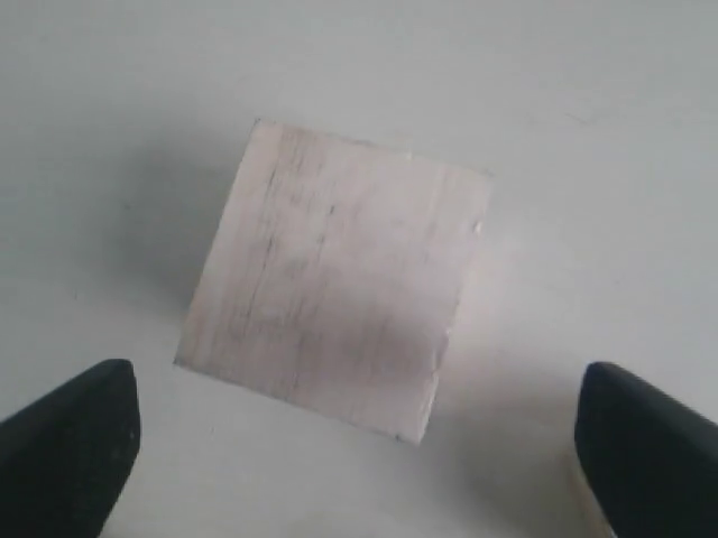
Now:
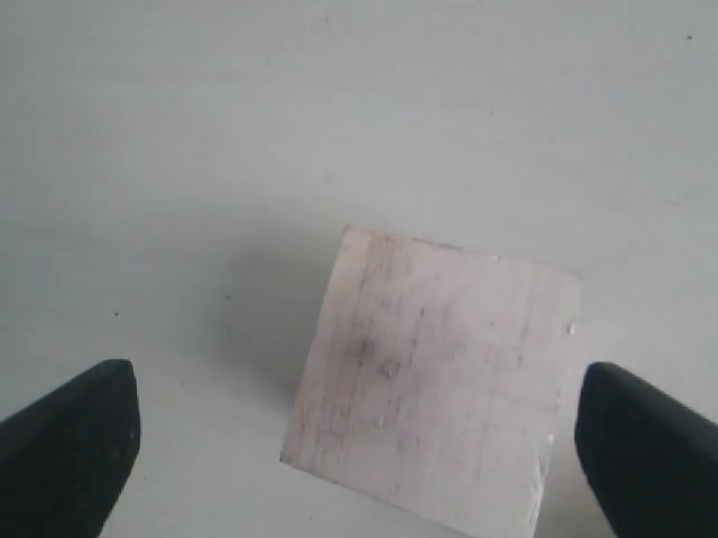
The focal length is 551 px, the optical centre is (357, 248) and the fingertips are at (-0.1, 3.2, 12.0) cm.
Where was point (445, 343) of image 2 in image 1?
[353, 241]
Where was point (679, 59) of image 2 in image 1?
out of view
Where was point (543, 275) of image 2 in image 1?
[454, 173]
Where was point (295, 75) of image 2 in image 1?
out of view
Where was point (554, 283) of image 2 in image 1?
[464, 181]
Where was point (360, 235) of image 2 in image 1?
[272, 127]
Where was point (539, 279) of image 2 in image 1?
[449, 177]
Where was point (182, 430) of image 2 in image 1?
[74, 349]
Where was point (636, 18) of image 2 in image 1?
out of view
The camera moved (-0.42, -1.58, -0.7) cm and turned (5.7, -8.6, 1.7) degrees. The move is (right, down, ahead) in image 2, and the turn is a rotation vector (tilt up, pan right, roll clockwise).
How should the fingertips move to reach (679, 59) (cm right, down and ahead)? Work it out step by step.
Match in image 1: out of view, so can't triangulate
Depth ≈ 24.8 cm
Right of the camera ≈ 14.3 cm
Down from the camera ≈ -8.4 cm
Offset = (right, down, depth) − fingertips = (14.3, -8.4, 24.8) − (-0.1, 3.2, 12.0) = (14.4, -11.6, 12.8) cm
Would the fingertips close on that exact spot? no
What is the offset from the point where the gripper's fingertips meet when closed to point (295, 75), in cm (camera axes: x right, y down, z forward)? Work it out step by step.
Match in image 1: out of view, so can't triangulate
Depth ≈ 30.8 cm
Right of the camera = (x − centre x) × depth / focal length = (295 − 357) × 30.8 / 551 = -3.5 cm
Down from the camera = (y − centre y) × depth / focal length = (75 − 248) × 30.8 / 551 = -9.7 cm
Offset = (right, down, depth) − fingertips = (-3.5, -9.7, 30.8) − (-0.1, 3.2, 12.0) = (-3.4, -12.9, 18.8) cm
Would the fingertips close on that exact spot? no
